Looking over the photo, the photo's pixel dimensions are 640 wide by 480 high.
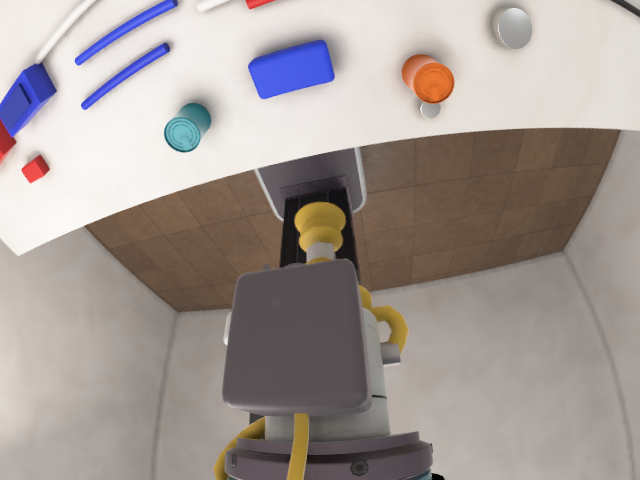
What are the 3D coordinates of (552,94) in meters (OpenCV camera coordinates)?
(0.440, -0.275, 0.337)

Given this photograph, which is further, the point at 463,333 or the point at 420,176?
the point at 463,333

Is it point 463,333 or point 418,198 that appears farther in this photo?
point 463,333

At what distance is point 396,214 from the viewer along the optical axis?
1.762 m

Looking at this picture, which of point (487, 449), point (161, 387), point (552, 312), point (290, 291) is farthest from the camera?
point (161, 387)

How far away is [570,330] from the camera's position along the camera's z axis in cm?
167.5

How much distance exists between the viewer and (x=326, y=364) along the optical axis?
51 mm

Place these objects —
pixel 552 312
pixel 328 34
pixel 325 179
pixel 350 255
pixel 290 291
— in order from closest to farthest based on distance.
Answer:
1. pixel 290 291
2. pixel 328 34
3. pixel 350 255
4. pixel 325 179
5. pixel 552 312

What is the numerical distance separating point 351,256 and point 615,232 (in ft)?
7.840

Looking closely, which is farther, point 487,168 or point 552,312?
point 552,312

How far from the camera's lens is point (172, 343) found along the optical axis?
257.9 centimetres

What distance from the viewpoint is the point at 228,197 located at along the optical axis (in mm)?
1614

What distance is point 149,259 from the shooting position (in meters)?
2.074

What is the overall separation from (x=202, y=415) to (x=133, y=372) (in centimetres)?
75.8

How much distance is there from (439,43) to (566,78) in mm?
288

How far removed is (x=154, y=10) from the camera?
23.7cm

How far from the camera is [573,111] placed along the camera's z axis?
1.154 ft

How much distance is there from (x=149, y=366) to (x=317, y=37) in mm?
2940

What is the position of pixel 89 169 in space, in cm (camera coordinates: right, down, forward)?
(-50.4, -15.4, 44.0)

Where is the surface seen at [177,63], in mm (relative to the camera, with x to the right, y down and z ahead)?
(-217, -268, 320)

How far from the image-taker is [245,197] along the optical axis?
162.0 cm

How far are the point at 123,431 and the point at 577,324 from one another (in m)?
4.201

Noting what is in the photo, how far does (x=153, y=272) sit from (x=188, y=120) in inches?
93.22
